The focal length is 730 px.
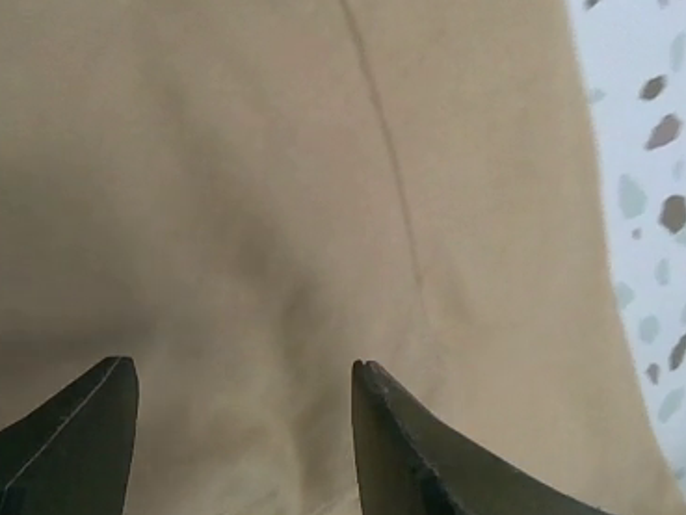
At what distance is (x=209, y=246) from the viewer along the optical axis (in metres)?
0.180

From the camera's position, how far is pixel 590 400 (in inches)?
11.93

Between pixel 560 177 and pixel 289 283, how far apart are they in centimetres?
11.1

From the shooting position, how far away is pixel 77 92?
150mm

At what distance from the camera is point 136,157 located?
0.162 meters

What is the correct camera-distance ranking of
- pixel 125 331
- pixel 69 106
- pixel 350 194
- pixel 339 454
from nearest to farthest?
pixel 69 106 → pixel 125 331 → pixel 350 194 → pixel 339 454

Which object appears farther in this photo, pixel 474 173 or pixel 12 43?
pixel 474 173

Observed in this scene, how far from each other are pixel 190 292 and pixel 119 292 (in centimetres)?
1.9

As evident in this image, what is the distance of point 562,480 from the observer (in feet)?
1.000

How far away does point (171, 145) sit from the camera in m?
0.166

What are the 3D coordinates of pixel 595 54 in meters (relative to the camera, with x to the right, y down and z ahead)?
(0.084, -0.068, 0.248)

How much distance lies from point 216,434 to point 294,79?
0.319ft

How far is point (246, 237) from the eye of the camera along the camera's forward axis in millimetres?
185

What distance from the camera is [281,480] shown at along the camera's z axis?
21.5 centimetres

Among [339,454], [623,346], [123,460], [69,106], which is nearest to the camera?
[123,460]

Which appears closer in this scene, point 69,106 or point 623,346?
point 69,106

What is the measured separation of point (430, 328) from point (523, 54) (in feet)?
0.294

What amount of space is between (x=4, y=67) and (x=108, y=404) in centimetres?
7.3

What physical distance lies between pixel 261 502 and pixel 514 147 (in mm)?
135

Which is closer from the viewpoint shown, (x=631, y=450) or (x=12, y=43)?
(x=12, y=43)

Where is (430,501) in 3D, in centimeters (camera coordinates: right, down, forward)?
(0.9, 2.6, 7.9)

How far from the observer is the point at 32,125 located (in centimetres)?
14.7

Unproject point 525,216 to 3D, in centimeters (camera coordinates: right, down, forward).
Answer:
(6.1, -1.4, 24.9)
